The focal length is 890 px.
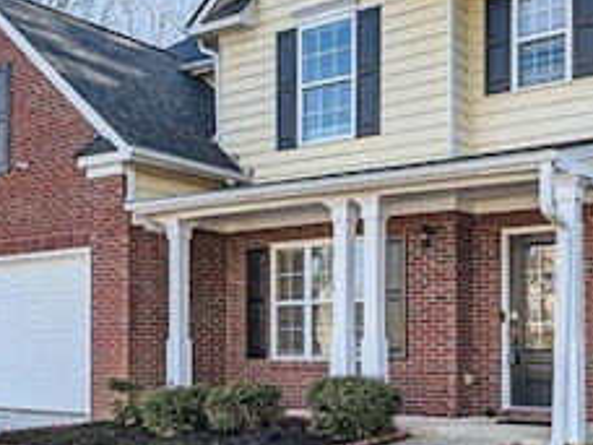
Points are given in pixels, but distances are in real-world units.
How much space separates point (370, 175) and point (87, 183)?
14.0 ft

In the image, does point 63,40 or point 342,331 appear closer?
point 342,331

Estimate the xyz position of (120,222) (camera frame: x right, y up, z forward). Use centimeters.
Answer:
(-213, 0, 1150)

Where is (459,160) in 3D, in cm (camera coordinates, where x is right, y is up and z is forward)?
(179, 68, 954)

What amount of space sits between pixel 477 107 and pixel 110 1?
21333 mm

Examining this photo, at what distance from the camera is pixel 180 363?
36.3 feet

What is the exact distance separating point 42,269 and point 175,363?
9.23ft

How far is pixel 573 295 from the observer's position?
803 cm

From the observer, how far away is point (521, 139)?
9962 mm

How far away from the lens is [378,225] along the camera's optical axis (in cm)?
951

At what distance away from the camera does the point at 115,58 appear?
13906 mm

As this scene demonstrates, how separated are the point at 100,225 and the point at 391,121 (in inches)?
155

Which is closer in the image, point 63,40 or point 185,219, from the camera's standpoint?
point 185,219

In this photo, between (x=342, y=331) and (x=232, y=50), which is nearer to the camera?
(x=342, y=331)

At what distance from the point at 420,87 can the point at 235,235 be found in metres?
3.54

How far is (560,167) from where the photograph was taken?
26.1 ft

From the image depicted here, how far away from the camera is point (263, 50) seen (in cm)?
1220

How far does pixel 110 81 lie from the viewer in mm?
12870

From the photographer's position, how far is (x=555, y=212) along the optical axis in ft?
26.2

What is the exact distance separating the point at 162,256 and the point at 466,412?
14.3 feet

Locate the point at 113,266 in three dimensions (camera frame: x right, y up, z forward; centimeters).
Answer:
(-223, -56, 1155)
